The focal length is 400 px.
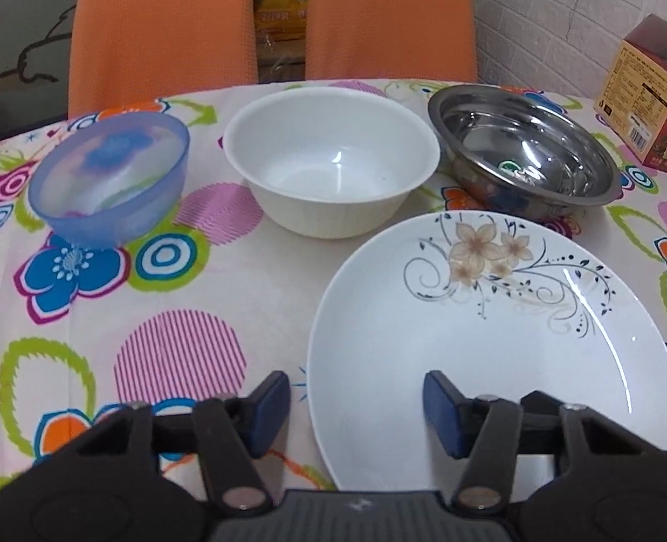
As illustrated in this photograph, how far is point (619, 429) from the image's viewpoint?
71 millimetres

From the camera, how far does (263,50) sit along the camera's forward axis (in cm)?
86.7

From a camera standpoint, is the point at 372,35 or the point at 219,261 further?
the point at 372,35

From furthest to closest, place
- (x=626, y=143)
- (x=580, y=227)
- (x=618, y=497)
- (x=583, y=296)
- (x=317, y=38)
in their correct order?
(x=317, y=38)
(x=626, y=143)
(x=580, y=227)
(x=583, y=296)
(x=618, y=497)

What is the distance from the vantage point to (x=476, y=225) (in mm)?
198

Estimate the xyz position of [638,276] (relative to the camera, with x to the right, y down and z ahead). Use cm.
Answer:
(21.2, 0.2, 22.2)

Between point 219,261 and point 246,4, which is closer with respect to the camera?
point 219,261

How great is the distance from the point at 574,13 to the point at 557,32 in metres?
0.064

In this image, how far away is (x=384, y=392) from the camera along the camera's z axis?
0.160 metres

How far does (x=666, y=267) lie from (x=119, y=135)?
1.314ft

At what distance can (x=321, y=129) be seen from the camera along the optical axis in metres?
0.243

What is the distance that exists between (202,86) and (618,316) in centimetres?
69.8

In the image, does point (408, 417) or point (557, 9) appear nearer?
point (408, 417)

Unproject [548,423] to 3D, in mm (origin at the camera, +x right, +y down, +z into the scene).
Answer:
(53, 38, 84)

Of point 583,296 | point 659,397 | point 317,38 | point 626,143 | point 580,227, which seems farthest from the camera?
point 317,38

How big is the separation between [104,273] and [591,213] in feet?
1.085

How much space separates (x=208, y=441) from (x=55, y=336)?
14.5 centimetres

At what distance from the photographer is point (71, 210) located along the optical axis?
0.699ft

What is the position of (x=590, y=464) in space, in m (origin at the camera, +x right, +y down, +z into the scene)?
(0.048, 0.037, 0.059)

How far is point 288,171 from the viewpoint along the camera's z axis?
9.68 inches

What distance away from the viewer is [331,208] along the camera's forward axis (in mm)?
174

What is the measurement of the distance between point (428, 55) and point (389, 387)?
2.537 feet

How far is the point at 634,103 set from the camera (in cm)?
32.5
